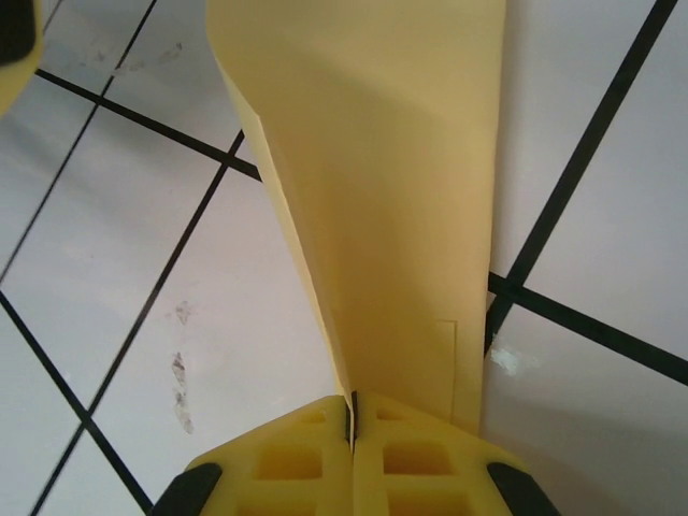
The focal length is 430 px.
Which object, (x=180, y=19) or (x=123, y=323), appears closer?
(x=123, y=323)

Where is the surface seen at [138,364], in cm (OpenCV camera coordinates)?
(-6.7, 3.3, 13.8)

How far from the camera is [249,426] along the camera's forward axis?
4.40 inches

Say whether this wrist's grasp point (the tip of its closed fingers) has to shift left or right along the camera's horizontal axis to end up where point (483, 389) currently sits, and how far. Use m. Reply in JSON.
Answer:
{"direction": "right", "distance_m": 0.027}

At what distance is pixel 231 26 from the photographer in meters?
0.15

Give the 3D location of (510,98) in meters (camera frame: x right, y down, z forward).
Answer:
(0.040, -0.040, 0.102)

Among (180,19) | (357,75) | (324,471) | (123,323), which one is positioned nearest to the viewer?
(324,471)

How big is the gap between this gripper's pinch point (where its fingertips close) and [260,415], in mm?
31

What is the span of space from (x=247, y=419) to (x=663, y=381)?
3.67 inches

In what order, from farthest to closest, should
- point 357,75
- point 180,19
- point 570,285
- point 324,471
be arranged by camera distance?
point 180,19 > point 357,75 > point 570,285 > point 324,471

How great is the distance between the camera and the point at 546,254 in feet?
0.29

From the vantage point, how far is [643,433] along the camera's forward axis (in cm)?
7.4

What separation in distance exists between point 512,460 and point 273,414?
64mm

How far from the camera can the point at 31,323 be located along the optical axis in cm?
17.4

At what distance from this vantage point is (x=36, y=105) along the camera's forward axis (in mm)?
226

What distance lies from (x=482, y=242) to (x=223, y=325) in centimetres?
7.7

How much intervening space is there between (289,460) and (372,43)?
10.4 centimetres

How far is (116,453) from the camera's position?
132 millimetres

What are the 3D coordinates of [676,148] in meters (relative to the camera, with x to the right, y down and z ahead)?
(0.065, -0.022, 0.083)

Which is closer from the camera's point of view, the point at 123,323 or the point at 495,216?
the point at 495,216

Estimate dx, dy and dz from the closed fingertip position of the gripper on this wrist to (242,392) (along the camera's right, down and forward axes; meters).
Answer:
(-0.030, 0.001, 0.023)

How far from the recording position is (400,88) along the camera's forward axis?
10.8 centimetres

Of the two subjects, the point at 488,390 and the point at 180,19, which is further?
the point at 180,19

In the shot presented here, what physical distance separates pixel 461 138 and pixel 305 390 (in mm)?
72

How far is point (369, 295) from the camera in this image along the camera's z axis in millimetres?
101

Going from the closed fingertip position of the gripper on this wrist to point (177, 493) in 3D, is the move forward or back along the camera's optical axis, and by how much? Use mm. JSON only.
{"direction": "back", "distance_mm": 37}

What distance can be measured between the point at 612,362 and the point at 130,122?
0.19m
